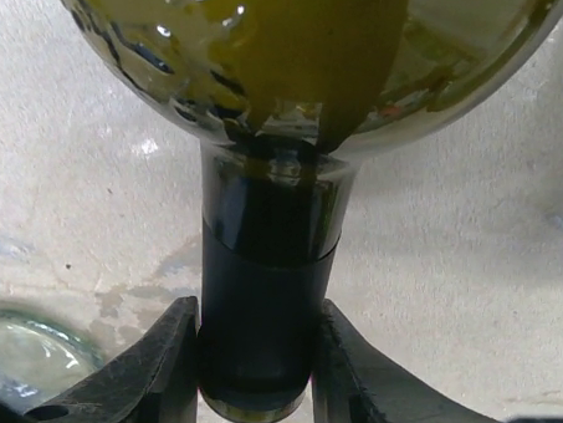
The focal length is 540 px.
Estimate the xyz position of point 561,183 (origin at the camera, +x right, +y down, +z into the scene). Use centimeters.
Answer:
(7.8, -0.8, 15.4)

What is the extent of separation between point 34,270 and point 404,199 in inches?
5.62

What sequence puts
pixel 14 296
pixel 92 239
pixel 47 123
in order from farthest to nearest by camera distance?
1. pixel 14 296
2. pixel 92 239
3. pixel 47 123

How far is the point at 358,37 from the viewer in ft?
0.249

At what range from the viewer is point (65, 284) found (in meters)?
0.208

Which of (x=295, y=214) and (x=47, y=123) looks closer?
(x=295, y=214)

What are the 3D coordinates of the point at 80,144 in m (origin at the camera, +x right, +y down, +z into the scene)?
(-0.063, -0.021, 0.168)

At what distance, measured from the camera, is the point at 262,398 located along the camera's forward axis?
0.429 ft

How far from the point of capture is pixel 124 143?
0.542 feet

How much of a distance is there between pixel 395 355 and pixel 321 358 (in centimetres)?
9.7

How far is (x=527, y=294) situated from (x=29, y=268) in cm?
18.2

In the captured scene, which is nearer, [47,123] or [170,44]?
[170,44]

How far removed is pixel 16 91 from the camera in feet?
0.522

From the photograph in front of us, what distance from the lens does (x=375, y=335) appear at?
20.1cm

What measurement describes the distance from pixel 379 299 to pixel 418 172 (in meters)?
0.053

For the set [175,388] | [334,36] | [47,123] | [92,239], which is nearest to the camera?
[334,36]

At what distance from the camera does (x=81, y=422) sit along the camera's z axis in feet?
0.218

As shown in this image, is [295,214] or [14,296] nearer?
[295,214]

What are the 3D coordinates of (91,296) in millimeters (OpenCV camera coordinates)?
(-76, 34, 211)

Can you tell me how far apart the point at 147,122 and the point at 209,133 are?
0.249 ft

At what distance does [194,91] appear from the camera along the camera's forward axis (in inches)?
3.28

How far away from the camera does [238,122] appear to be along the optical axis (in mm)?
84
